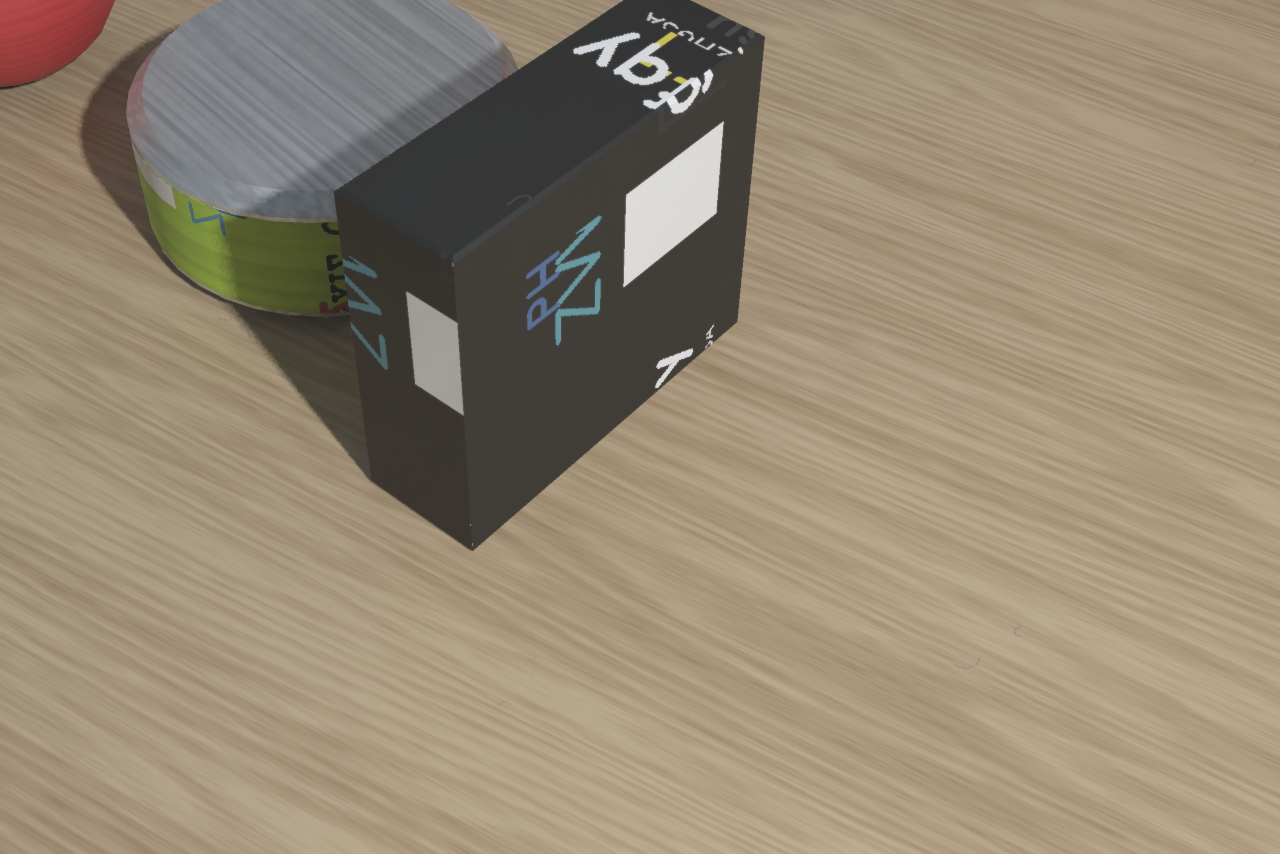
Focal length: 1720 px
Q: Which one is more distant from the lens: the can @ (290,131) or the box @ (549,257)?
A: The can
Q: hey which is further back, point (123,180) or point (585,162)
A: Point (123,180)
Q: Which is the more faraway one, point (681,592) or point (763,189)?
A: Point (763,189)
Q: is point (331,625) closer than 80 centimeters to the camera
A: Yes
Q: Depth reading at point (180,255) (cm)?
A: 36.9 centimeters
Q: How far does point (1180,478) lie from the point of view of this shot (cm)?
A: 34.7 centimeters
